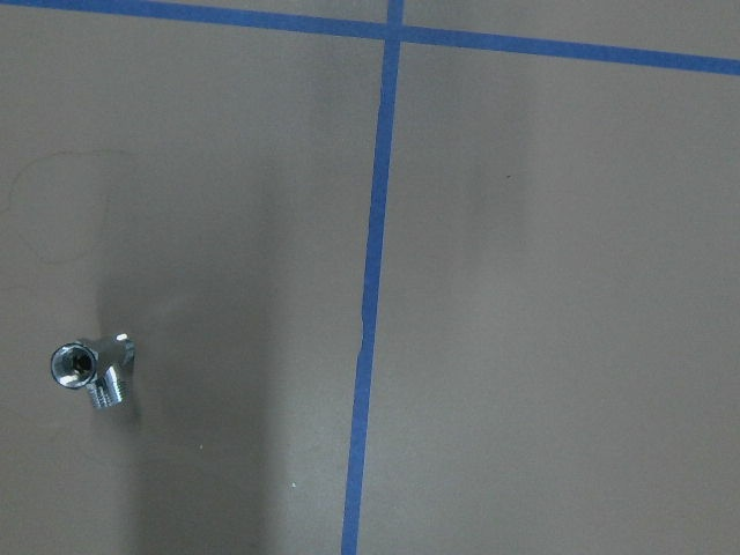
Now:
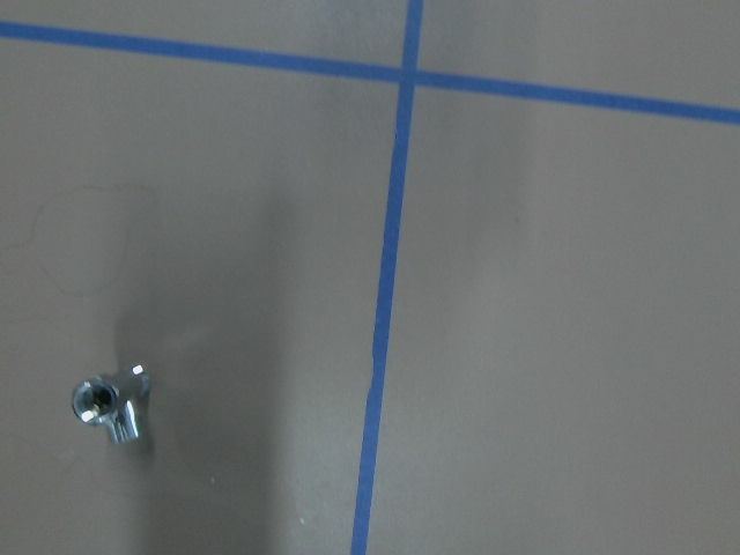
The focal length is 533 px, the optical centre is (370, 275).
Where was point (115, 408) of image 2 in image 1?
[95, 372]
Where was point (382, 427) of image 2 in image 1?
[371, 392]
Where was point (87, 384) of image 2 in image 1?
[65, 348]
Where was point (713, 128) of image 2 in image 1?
[711, 82]
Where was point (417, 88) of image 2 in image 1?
[403, 43]
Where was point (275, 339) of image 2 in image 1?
[261, 304]
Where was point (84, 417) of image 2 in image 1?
[63, 381]
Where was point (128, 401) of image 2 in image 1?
[111, 367]
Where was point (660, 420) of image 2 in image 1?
[656, 382]
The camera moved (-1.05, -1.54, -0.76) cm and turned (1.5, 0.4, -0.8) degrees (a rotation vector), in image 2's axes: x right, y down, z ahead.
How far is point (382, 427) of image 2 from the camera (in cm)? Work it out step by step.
Same point in image 1: (371, 392)
Lens distortion: small
Without the rotation = (371, 392) rotated by (-1.5, -0.4, 0.8) degrees = (366, 407)
Disparity in y = 407 − 427 = -20 px
Pixels from centre = 407 − 275 = 132 px
Depth = (focal length × move down − pixels from centre × move ahead) / disparity = (533 × (-1.54) − 132 × (-0.76)) / (-20) = (-820.82 − (-100.32)) / (-20) = -720.5 / (-20) = 36.0 cm
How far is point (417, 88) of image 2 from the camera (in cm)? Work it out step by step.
Same point in image 1: (403, 43)
Lens distortion: small
Without the rotation = (403, 43) rotated by (-1.5, -0.4, 0.8) degrees = (402, 60)
Disparity in y = 60 − 88 = -28 px
Pixels from centre = 60 − 275 = -215 px
Depth = (focal length × move down − pixels from centre × move ahead) / disparity = (533 × (-1.54) − (-215) × (-0.76)) / (-28) = (-820.82 − 163.4) / (-28) = -984.22 / (-28) = 35.2 cm
